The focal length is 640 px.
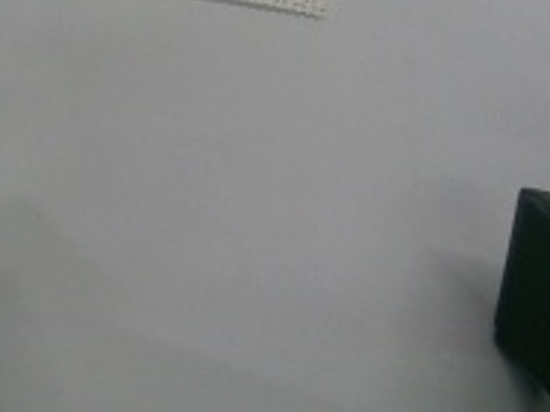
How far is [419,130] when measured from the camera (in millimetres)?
127

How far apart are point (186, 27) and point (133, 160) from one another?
32mm

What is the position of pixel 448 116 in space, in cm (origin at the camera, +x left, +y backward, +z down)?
(-3.3, -13.0, -1.7)

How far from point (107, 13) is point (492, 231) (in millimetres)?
83

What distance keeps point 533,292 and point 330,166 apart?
0.043 m

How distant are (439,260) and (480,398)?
0.024 metres

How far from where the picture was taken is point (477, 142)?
12.9cm

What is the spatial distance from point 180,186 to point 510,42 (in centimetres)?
7.6

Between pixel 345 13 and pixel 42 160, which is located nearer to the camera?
pixel 42 160

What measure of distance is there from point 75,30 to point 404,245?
0.249 feet

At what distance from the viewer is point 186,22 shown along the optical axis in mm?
129

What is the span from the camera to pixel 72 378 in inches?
3.90

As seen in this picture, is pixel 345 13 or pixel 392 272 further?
pixel 345 13

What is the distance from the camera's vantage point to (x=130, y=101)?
0.120m

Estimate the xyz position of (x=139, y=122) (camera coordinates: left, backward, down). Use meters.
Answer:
(0.026, -0.119, -0.016)

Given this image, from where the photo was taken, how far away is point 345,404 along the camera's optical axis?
0.346 feet

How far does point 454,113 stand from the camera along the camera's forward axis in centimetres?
13.0

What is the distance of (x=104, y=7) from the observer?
0.418ft

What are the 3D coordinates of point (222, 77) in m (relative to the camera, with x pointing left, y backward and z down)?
(0.011, -0.125, -0.025)

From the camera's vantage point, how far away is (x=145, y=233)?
0.110 metres
